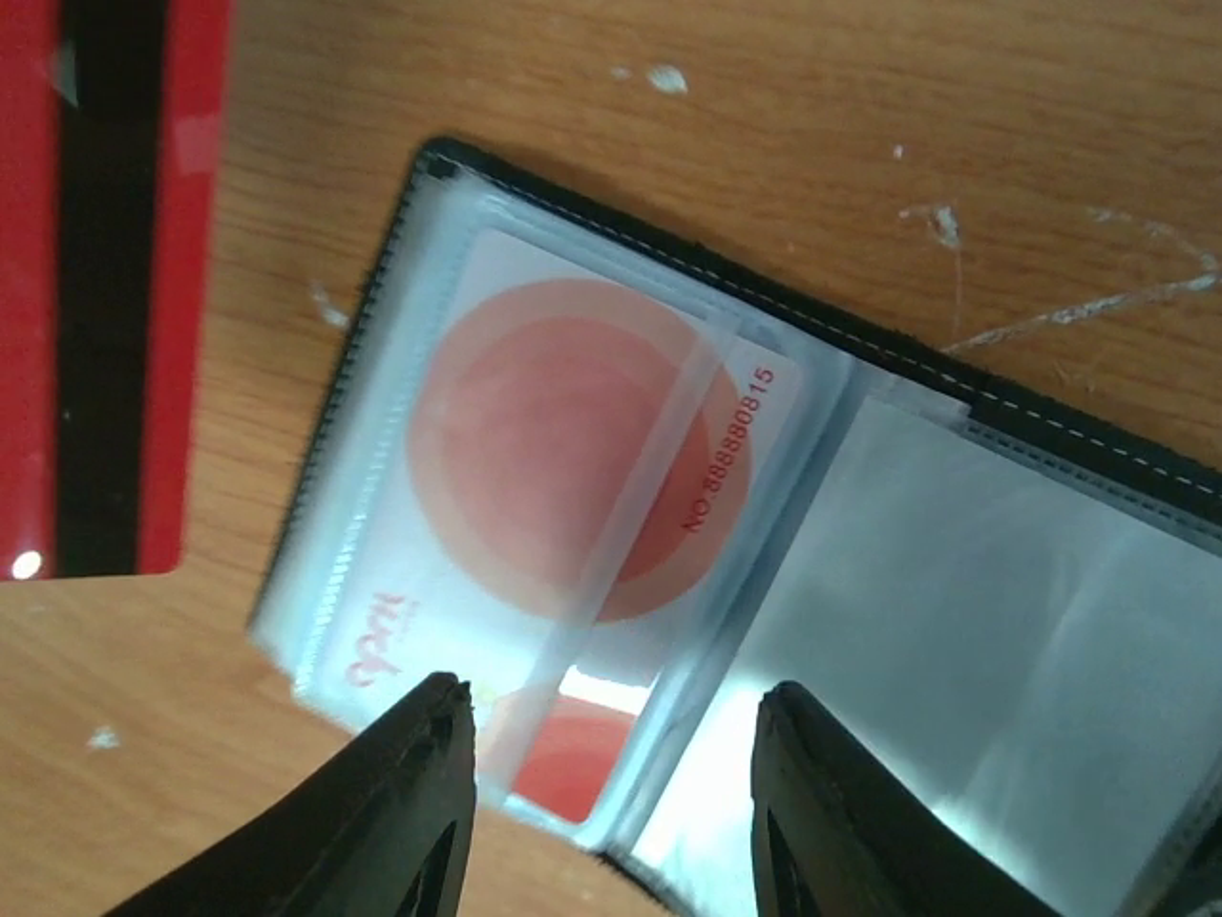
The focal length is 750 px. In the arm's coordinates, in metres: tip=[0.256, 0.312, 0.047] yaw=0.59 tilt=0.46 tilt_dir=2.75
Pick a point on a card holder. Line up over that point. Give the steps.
Card holder: pixel (621, 482)
Going straight down, the gripper lands at: (662, 647)
Gap right in the image ≈ -0.006 m
Gap up in the image ≈ 0.026 m
Image right, in the arm's axes = (cos(yaw), sin(yaw)) = (cos(0.59), sin(0.59)) = (0.831, 0.556)
Image up, in the arm's axes = (-sin(yaw), cos(yaw)) = (-0.556, 0.831)
Move = gap right × image right + gap up × image up = -0.006 × (0.831, 0.556) + 0.026 × (-0.556, 0.831) = (-0.019, 0.018) m
Goal = tip + move = (0.256, 0.312) + (-0.019, 0.018) = (0.237, 0.330) m
Length of the move = √((-0.019)² + 0.018²) = 0.026 m
Lined up before moving (within 0.02 m)? 0.026 ≥ 0.02, so no
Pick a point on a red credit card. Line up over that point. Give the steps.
Red credit card: pixel (107, 85)
Going straight down, the gripper lands at: (662, 647)
Gap right in the image ≈ -0.056 m
Gap up in the image ≈ 0.077 m
Image right, in the arm's axes = (cos(yaw), sin(yaw)) = (cos(0.59), sin(0.59)) = (0.831, 0.556)
Image up, in the arm's axes = (-sin(yaw), cos(yaw)) = (-0.556, 0.831)
Move = gap right × image right + gap up × image up = -0.056 × (0.831, 0.556) + 0.077 × (-0.556, 0.831) = (-0.089, 0.033) m
Goal = tip + move = (0.256, 0.312) + (-0.089, 0.033) = (0.167, 0.345) m
Length of the move = √((-0.089)² + 0.033²) = 0.095 m
Lined up before moving (within 0.02 m)? 0.095 ≥ 0.02, so no
